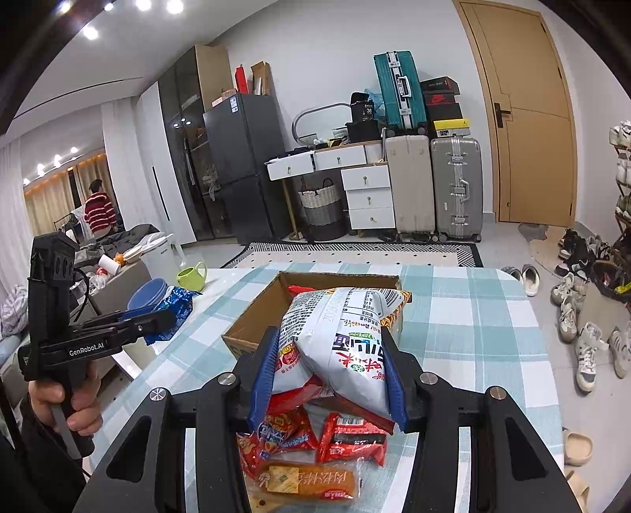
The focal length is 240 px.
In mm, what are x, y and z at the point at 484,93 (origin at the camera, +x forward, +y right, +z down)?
(1250, 1310, -1475)

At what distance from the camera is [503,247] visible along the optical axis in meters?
1.382

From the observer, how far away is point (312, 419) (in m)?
0.255

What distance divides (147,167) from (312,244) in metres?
2.445

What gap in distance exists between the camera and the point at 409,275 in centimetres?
50.1

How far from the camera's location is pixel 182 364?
360mm

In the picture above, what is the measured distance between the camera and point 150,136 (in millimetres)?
2002

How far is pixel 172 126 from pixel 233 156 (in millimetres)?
1031

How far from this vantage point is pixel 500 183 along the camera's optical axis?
62.33 inches

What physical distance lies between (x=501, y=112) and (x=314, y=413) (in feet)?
7.645

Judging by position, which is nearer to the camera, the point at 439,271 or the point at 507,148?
the point at 439,271

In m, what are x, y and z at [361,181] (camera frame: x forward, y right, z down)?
(1.683, 0.259, -0.669)

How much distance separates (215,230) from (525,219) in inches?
124.66

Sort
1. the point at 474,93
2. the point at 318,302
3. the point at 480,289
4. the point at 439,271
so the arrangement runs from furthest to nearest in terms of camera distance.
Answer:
the point at 474,93
the point at 439,271
the point at 480,289
the point at 318,302

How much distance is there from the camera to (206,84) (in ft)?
5.107

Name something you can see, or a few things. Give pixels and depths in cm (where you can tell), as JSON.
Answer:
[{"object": "long orange bar", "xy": [308, 482]}, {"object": "white chip bag", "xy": [343, 336], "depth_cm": 9.9}]

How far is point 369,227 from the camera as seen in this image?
1.864 metres

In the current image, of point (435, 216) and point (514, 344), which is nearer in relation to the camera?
point (514, 344)
